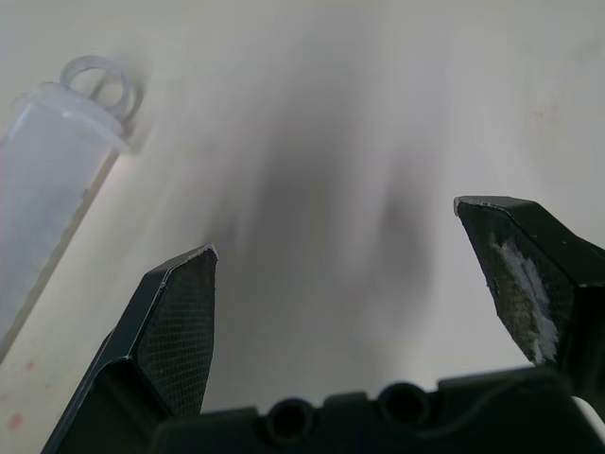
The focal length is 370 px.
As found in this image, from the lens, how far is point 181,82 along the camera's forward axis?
0.585ft

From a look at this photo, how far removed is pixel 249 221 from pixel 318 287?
1.55 inches

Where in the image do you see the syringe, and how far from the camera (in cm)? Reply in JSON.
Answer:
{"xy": [52, 181], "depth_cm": 15.6}

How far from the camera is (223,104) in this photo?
17.6 cm

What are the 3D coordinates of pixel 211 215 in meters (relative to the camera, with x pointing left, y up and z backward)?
(0.036, 0.005, -0.156)

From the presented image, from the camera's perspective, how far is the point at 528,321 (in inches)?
2.85

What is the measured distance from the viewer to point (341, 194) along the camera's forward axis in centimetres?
16.1

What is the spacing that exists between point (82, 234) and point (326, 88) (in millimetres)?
127

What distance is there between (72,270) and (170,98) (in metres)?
0.088

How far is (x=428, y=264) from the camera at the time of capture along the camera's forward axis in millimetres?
149

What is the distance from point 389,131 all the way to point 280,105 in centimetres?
5.3

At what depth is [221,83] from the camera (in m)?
0.180

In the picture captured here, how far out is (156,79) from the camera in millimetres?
177

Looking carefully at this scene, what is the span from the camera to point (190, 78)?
0.179 metres

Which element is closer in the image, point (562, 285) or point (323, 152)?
point (562, 285)

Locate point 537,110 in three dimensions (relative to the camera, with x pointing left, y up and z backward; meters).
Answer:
(-0.118, 0.058, -0.181)

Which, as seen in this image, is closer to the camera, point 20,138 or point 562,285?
point 562,285
